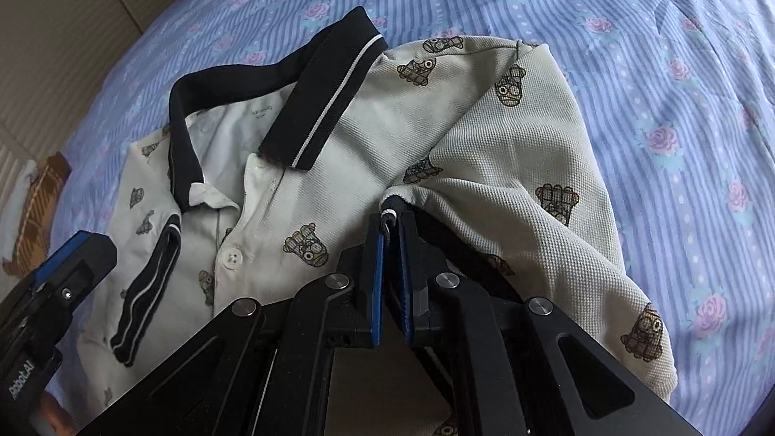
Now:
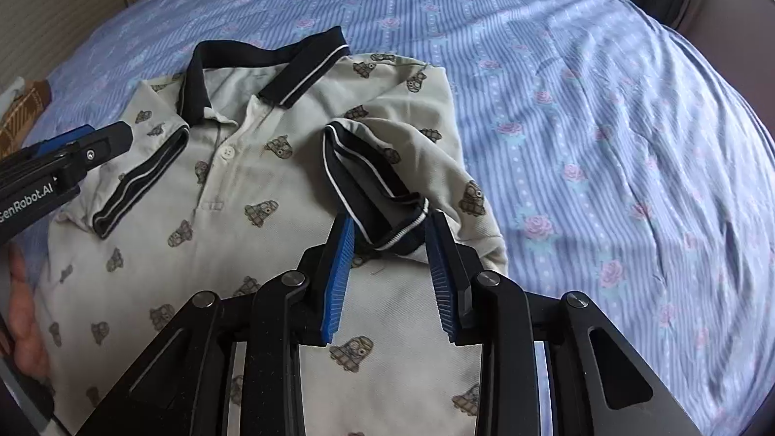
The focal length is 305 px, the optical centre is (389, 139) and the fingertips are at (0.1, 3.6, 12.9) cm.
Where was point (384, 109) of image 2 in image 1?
[469, 158]
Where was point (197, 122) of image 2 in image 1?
[188, 207]
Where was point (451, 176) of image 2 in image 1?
[611, 302]
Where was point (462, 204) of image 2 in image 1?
[627, 341]
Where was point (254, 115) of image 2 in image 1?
[258, 189]
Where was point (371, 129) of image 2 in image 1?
[454, 205]
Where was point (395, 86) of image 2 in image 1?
[478, 100]
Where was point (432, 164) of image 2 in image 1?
[579, 289]
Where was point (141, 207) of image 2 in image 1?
[154, 333]
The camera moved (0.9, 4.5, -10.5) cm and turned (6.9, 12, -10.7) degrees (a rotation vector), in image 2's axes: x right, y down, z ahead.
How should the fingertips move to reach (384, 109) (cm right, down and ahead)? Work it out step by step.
Match in image 1: (469, 158)
Lens distortion: small
Without the rotation = (469, 158) rotated by (-6.9, -12, 10.7) degrees = (396, 203)
Parallax in y = 203 - 109 = 94 px
Pixels from centre = 203 - 139 = 64 px
Depth = (focal length * move down - pixels from centre * move ahead) / parallax = (305 * 4.5 - 64 * (-10.5)) / 94 = (1372.5 - (-672)) / 94 = 2044.5 / 94 = 21.8 cm
Right of the camera = (x - centre x) * depth / focal length = (384 - 389) * 21.8 / 305 = -0.4 cm
Down from the camera = (y - centre y) * depth / focal length = (109 - 139) * 21.8 / 305 = -2.1 cm
From the fingertips = (right, down, depth) - fingertips = (-0.4, -2.1, 21.8) - (0.1, 3.6, 12.9) = (-0.5, -5.7, 8.9) cm
Between the fingers? no
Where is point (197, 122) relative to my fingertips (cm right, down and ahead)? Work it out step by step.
Match in image 1: (188, 207)
Lens distortion: significant, but it mostly cancels in the depth
Without the rotation = (188, 207) rotated by (-6.9, -12, 10.7) degrees = (55, 209)
Parallax in x = 55 - 197 = -142 px
Pixels from centre = 55 - 389 = -334 px
Depth = (focal length * move right - pixels from centre * move ahead) / parallax = (305 * 0.9 - (-334) * (-10.5)) / (-142) = (274.5 - 3507) / (-142) = -3232.5 / (-142) = 22.8 cm
Right of the camera ~ -16.8 cm
Down from the camera ~ -1.5 cm
From the fingertips = (right, down, depth) - fingertips = (-16.8, -1.5, 22.8) - (0.1, 3.6, 12.9) = (-16.9, -5.1, 9.9) cm
Between the fingers? no
